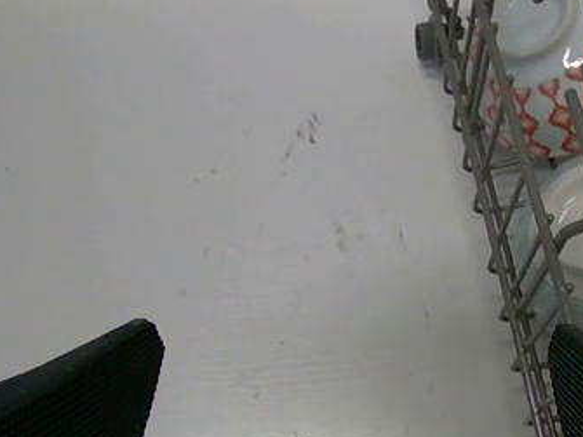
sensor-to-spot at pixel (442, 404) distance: 38.1cm.
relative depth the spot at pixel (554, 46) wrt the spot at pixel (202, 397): -6.2cm.
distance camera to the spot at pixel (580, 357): 12.2cm.
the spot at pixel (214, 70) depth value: 51.3cm.
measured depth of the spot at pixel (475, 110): 36.8cm.
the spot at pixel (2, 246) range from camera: 47.0cm.
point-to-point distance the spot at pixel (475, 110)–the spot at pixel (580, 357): 26.4cm.
